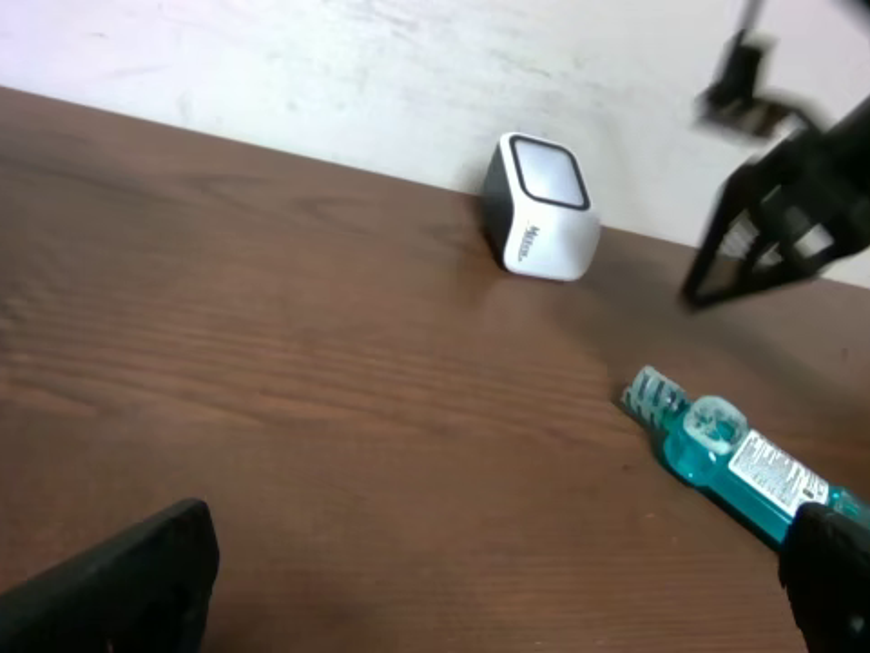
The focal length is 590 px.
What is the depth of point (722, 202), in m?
0.30
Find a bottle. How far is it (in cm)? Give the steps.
Position in the image: (715, 452)
Endpoints: (724, 503), (769, 442)
Span in the image = √((769 - 724)² + (503 - 442)²) = 76 px
Physical span ≈ 4.9 cm
Depth = focal length × physical span / span in the image = 590 × 4.9 / 76 = 38.0 cm
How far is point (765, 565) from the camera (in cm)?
34.7
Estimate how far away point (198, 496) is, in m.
0.25
